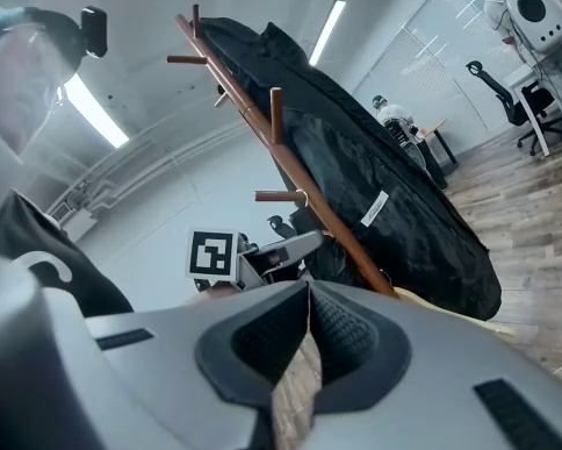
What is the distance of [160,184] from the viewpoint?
281.4 centimetres

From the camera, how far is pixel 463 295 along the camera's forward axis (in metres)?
0.205

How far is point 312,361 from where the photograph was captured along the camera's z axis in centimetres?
135.2

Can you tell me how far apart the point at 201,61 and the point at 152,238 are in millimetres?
3179

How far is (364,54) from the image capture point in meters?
2.255

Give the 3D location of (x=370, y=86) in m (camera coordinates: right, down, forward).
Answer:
(1.823, -2.924, 2.689)

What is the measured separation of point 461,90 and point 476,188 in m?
1.813

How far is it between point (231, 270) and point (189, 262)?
53 millimetres

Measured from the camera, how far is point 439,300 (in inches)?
9.36

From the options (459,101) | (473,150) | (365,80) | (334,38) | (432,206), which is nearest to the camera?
(432,206)

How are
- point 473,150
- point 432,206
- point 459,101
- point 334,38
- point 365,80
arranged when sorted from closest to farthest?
point 432,206, point 459,101, point 473,150, point 334,38, point 365,80

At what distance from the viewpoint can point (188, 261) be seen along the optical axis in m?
0.212

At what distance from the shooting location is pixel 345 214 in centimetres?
26.5

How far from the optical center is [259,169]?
10.233 feet

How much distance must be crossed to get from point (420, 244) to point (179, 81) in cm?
357.3

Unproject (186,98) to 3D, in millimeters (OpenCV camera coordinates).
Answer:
(-1805, -2165, 2556)

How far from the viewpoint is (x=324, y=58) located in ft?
8.591

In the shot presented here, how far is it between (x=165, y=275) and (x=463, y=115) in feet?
18.422

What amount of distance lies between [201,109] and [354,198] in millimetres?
3322

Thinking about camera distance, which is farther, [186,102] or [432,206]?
[186,102]

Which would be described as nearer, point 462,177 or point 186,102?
point 462,177

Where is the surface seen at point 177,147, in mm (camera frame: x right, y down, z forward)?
(-1933, -1328, 2847)
